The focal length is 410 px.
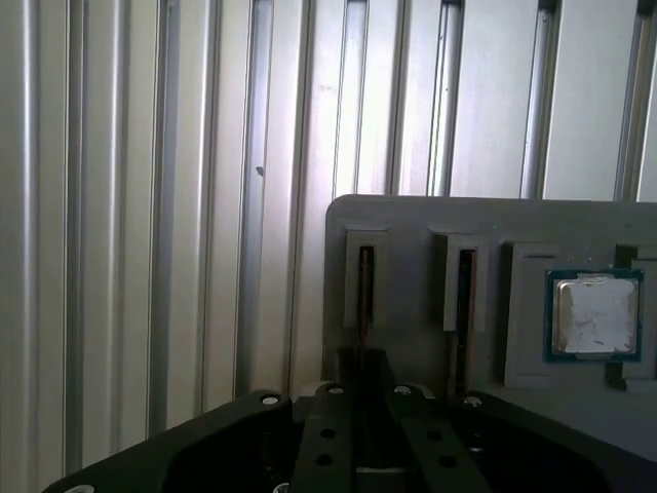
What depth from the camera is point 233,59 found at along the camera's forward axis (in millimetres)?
171

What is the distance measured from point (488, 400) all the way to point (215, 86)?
0.514 ft

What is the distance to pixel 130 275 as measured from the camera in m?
0.180

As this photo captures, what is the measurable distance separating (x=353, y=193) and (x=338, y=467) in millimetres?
116

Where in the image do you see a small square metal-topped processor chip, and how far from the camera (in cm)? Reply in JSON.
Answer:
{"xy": [595, 315], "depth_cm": 15.4}

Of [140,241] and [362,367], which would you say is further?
[140,241]

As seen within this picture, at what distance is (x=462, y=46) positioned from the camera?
16.6 centimetres

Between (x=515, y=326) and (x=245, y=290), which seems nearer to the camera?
(x=515, y=326)

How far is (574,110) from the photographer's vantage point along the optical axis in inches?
6.54

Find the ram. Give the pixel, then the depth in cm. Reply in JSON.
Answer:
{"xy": [364, 289], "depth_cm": 15.4}

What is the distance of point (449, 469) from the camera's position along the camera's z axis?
7.5cm

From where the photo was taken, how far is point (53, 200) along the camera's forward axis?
178 mm

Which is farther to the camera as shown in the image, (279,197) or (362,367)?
(279,197)

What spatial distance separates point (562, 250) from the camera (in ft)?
0.526

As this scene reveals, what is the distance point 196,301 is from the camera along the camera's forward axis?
180 mm

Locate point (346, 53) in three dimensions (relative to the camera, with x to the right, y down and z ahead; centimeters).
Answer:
(0.7, -8.2, 16.9)

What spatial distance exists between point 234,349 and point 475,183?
0.127 m

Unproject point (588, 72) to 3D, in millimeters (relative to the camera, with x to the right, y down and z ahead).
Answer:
(106, -73, 165)

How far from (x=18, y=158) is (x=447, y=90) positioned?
188 mm

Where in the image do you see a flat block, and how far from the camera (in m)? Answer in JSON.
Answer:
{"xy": [411, 220], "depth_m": 0.165}
